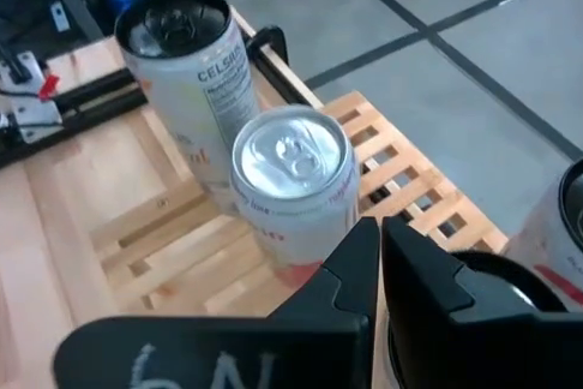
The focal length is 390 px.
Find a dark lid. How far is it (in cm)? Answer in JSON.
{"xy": [172, 23], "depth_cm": 18.5}
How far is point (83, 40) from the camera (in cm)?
153.4
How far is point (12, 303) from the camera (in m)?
0.42
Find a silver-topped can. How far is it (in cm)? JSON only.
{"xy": [294, 165], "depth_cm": 18.0}
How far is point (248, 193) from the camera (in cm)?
17.6
